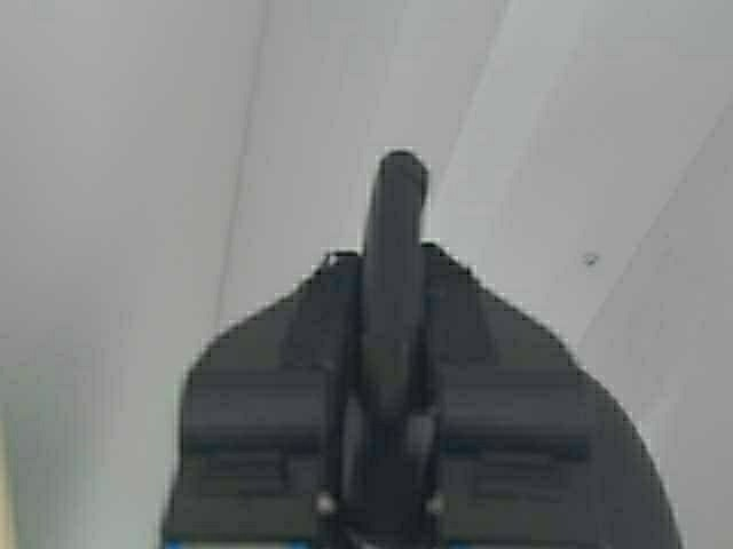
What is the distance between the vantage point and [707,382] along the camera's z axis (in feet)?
1.883

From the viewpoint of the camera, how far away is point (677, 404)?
23.58 inches

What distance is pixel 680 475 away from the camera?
0.662 meters
